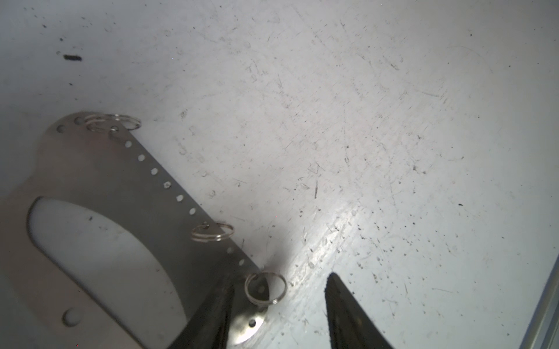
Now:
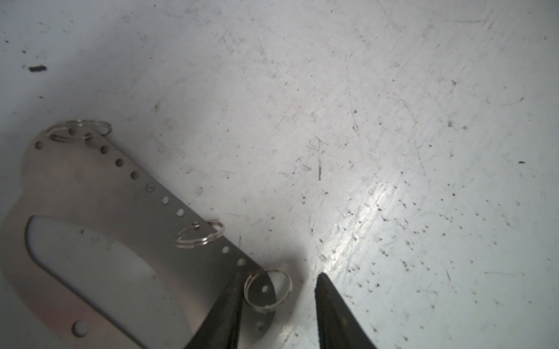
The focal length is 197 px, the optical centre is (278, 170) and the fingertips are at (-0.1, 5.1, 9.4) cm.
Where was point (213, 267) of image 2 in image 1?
[215, 265]
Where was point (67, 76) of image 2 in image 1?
[102, 71]
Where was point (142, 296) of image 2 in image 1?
[143, 288]
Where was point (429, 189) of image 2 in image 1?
[396, 217]
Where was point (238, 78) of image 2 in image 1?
[258, 103]
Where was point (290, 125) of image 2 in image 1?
[296, 149]
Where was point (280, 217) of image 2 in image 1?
[279, 226]
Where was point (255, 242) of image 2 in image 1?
[256, 246]
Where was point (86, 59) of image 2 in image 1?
[122, 59]
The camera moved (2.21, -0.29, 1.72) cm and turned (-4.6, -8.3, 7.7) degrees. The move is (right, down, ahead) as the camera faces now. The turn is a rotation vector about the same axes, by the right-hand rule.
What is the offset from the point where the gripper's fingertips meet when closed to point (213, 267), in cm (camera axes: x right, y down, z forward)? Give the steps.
Match in image 1: (215, 265)
Lens distortion: small
With the camera's turn undone = (215, 265) rotated by (4.6, 8.3, -7.7) degrees = (258, 249)
Parallax in x = 258 − 213 = 45 px
Pixels from centre = 258 − 278 = -20 px
Depth = (focal length × move right − pixels from centre × move ahead) ÷ parallax = (197 × 2.21 − (-20) × 1.72) ÷ 45 = (435.37 − (-34.4)) ÷ 45 = 469.77 ÷ 45 = 10.4 cm
Right of the camera ≈ -3.4 cm
Down from the camera ≈ 4.8 cm
From the fingertips = (right, down, depth) − fingertips = (-3.4, 4.8, 10.4) − (-0.1, 5.1, 9.4) = (-3.3, -0.3, 1.0) cm
If I closed now, would that point be between the fingertips? maybe
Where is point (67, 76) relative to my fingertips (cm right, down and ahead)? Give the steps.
Match in image 1: (102, 71)
Lens distortion: small
With the camera's turn undone = (102, 71) rotated by (4.6, 8.3, -7.7) degrees = (131, 84)
Parallax in x = 131 − 67 = 64 px
Pixels from centre = 131 − 278 = -147 px
Depth = (focal length × move right − pixels from centre × move ahead) ÷ parallax = (197 × 2.21 − (-147) × 1.72) ÷ 64 = (435.37 − (-252.84)) ÷ 64 = 688.21 ÷ 64 = 10.8 cm
Right of the camera ≈ -11.6 cm
Down from the camera ≈ -4.8 cm
From the fingertips = (right, down, depth) − fingertips = (-11.6, -4.8, 10.8) − (-0.1, 5.1, 9.4) = (-11.5, -9.9, 1.4) cm
If I closed now, would that point be between the fingertips? no
